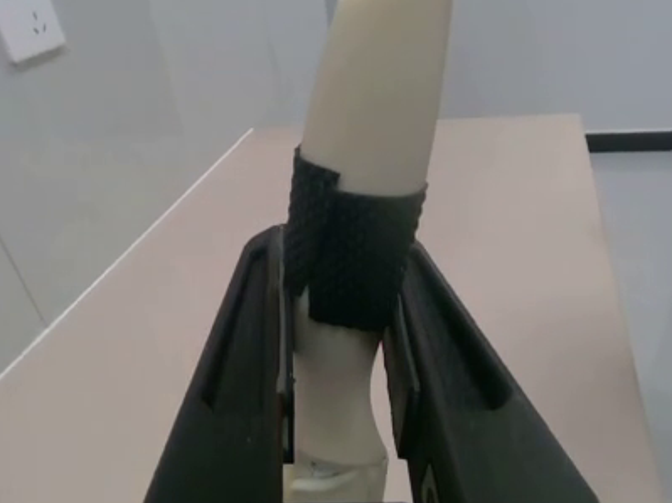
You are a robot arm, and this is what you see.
Query: Tell which is farther away: point (554, 59) or point (86, 392).
Result: Point (554, 59)
Query: depth of point (211, 115)
Result: Roughly 39.6 inches
Query: So how far is point (86, 392) from point (61, 0)?
Result: Roughly 18.2 inches
Query: I wonder if point (538, 288) is further away from the camera than point (272, 143).
Result: No
